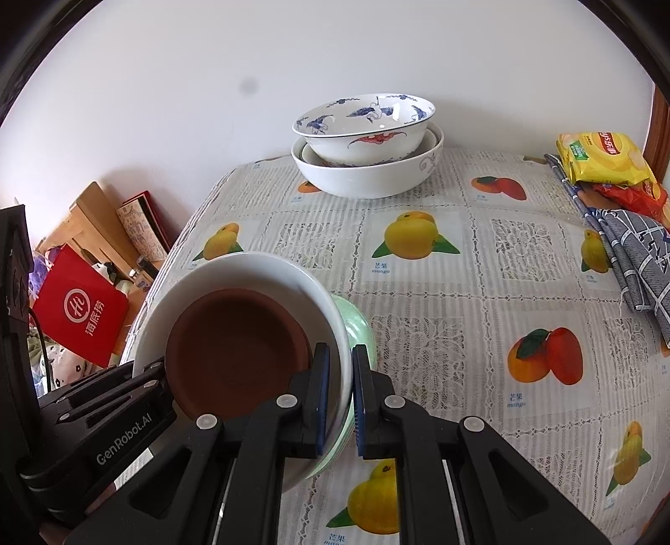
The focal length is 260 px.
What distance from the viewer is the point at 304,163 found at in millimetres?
264

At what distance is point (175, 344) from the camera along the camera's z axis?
0.351 ft

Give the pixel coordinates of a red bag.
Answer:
(80, 310)

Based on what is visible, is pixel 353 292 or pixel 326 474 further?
pixel 353 292

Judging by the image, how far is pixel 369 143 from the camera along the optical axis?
0.771ft

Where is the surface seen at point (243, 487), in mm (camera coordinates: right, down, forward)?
(-22, 46, 43)

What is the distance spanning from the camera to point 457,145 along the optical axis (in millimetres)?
371

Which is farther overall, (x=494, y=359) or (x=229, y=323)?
(x=494, y=359)

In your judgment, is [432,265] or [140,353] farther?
[432,265]

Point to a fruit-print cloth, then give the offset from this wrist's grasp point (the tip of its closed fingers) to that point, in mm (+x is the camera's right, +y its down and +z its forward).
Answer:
(503, 260), offset (165, -63, 97)

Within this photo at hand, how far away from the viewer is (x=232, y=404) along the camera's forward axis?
0.108 metres

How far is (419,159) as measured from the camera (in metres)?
0.236

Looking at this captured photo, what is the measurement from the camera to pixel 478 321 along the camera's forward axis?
0.646 feet

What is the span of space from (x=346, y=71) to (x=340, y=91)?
3.9 cm

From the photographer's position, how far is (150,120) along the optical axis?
37.2 centimetres

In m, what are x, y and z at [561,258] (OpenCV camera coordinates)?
(0.248, -0.031, 0.209)

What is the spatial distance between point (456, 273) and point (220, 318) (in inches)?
8.00

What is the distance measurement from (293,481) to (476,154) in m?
0.466

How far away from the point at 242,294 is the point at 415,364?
5.46 inches

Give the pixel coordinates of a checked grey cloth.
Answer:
(641, 252)
